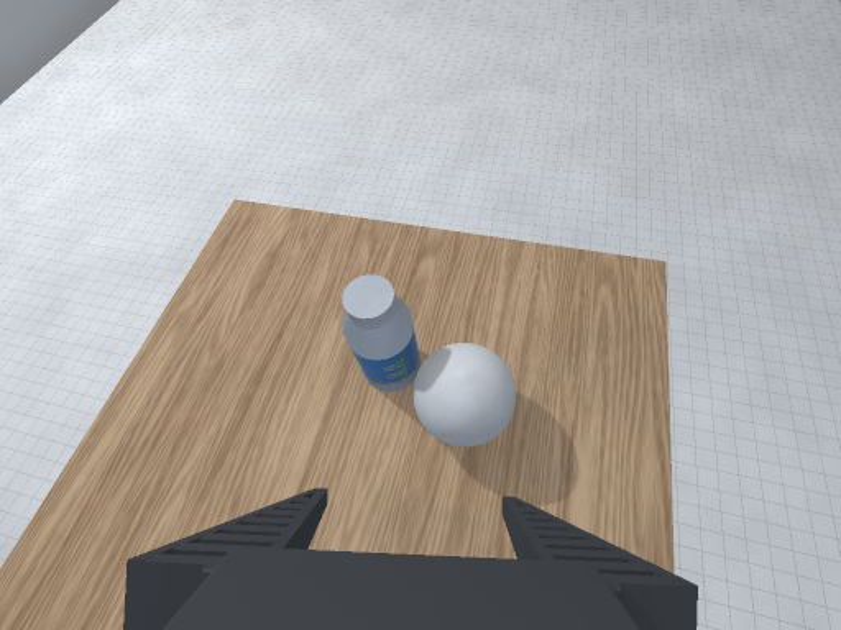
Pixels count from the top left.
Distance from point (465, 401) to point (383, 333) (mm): 62
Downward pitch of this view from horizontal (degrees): 60
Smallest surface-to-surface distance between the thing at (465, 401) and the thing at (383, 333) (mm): 9
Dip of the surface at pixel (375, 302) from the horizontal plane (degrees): 0
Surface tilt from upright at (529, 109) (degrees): 90
